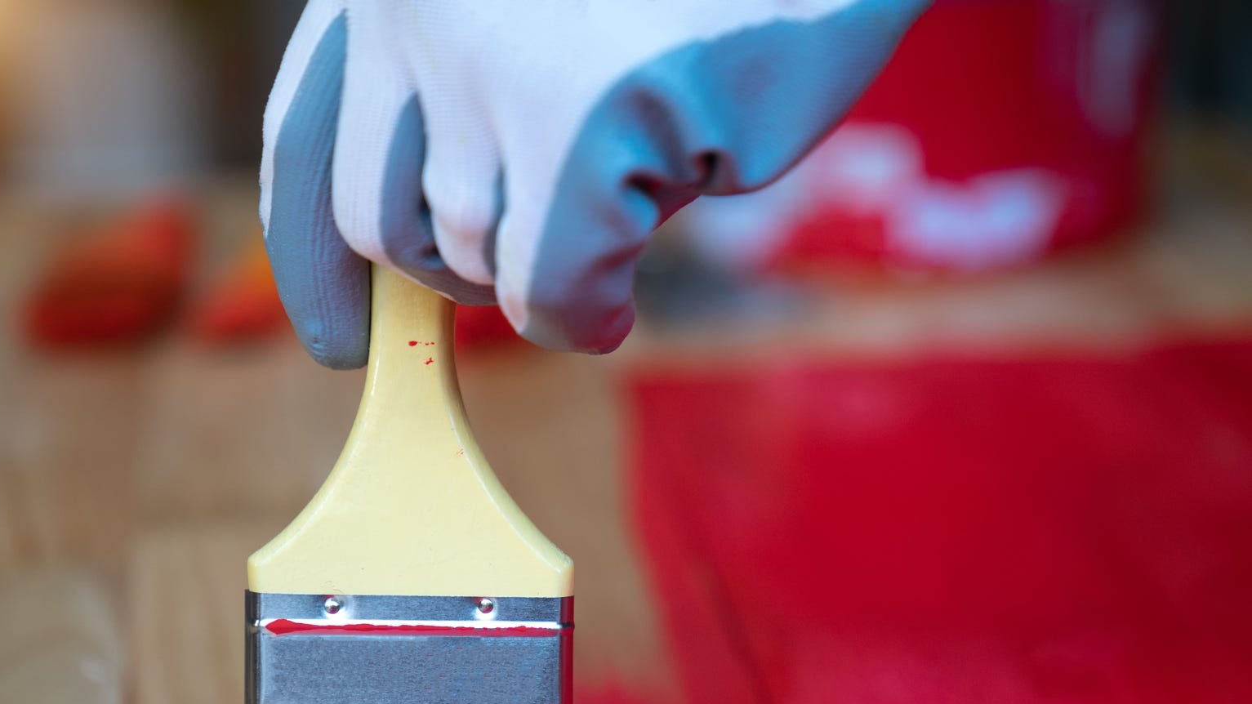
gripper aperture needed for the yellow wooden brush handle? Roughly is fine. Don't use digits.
seven centimetres

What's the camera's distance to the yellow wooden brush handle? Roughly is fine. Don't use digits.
fifty-seven centimetres

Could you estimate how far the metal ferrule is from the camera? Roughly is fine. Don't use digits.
fifty-seven centimetres

